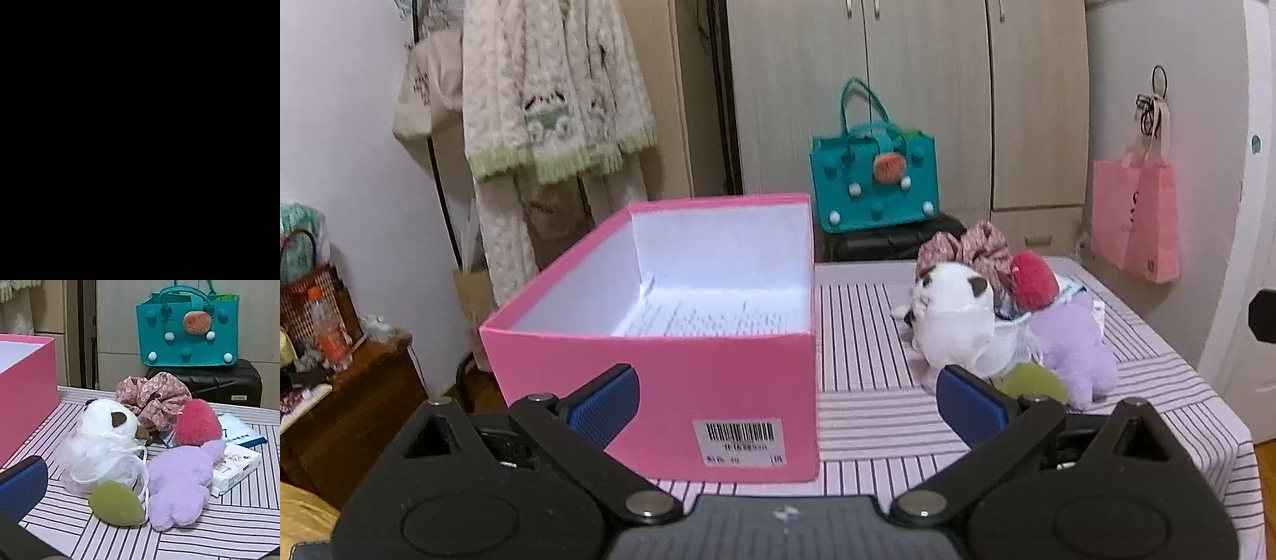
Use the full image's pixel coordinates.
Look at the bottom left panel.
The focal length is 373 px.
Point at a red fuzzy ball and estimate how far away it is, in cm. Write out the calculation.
Pixel: (196, 424)
Opposite edges: (176, 422), (219, 422)
Span in pixels = 219 − 176 = 43 px
Real span ≈ 5.2 cm
Depth = focal length × real span ÷ span in pixels = 373 × 5.2 ÷ 43 = 45.1 cm
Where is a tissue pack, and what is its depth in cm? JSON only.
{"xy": [236, 463], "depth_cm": 39.4}
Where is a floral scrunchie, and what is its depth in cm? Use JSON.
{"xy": [153, 393], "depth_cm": 46.2}
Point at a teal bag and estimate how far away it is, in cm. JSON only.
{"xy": [189, 334], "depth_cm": 106.6}
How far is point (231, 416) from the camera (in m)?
0.509
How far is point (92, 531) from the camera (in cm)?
31.5
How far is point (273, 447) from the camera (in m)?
0.470
